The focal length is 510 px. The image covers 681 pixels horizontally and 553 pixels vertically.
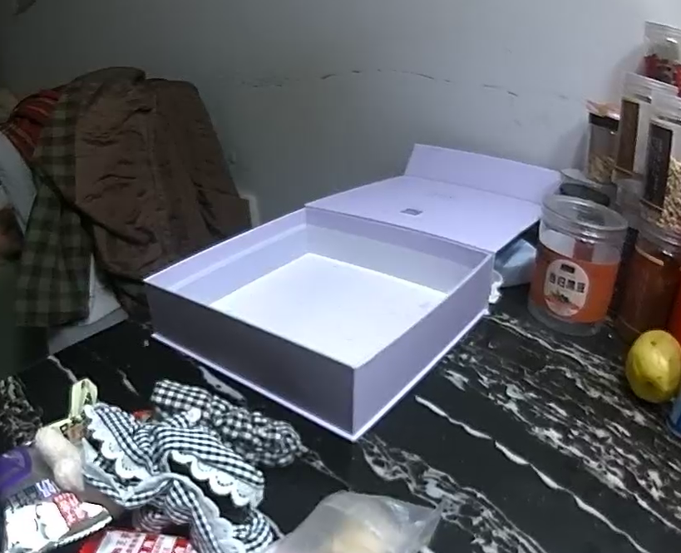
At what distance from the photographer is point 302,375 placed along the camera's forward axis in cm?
33.2

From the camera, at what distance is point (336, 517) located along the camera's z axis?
221mm

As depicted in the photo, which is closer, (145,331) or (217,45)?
(145,331)

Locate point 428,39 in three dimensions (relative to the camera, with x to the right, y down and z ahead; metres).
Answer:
(0.139, -0.357, 0.700)

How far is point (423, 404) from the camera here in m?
0.359

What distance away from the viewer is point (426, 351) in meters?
0.383

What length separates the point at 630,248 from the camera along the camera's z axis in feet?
1.428

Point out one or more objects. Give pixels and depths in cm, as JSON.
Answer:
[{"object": "checked cloth", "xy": [180, 471], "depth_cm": 22.7}]

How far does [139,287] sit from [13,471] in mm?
727

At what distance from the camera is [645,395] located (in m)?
0.352

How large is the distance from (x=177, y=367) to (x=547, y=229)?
34.5cm

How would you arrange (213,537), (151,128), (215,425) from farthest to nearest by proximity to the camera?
1. (151,128)
2. (215,425)
3. (213,537)

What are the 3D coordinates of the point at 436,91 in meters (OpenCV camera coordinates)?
(0.149, -0.280, 0.726)

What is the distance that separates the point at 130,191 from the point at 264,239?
19.33 inches

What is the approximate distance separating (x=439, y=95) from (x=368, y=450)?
0.579m

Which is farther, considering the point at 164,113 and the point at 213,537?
the point at 164,113

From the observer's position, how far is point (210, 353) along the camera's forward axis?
397mm

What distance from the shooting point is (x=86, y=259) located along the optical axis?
0.851m
